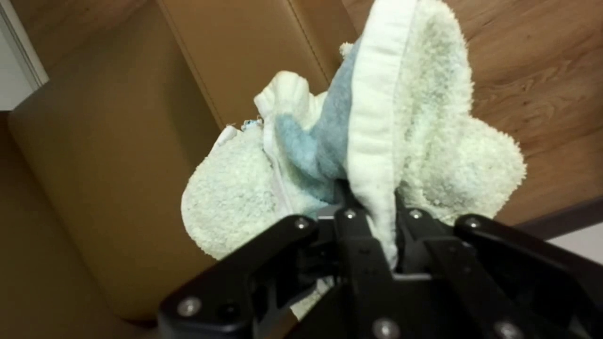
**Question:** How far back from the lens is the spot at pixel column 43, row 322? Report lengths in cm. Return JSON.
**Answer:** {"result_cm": 59.9}

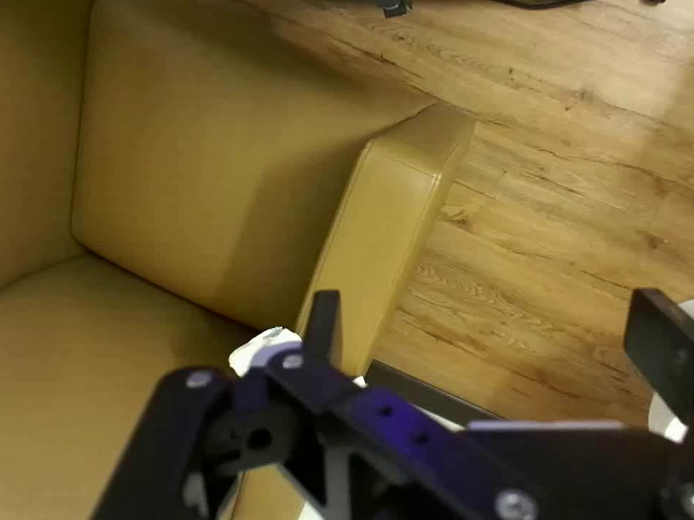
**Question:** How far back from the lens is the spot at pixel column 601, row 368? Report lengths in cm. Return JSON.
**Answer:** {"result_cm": 134.6}

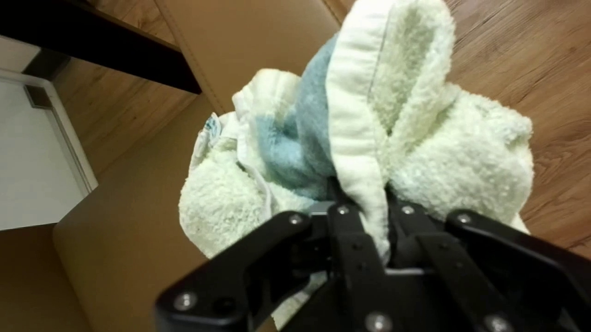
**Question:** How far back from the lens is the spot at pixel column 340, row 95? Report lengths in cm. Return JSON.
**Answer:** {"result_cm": 14.2}

